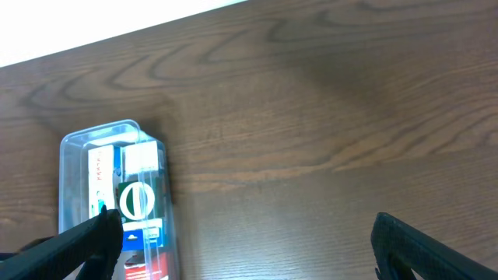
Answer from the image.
After a 140 mm push forward along its pointing axis, is the end effector still shy of the container at column 113, row 171? yes
In this picture, the container at column 113, row 171 is left of the gripper or right? left
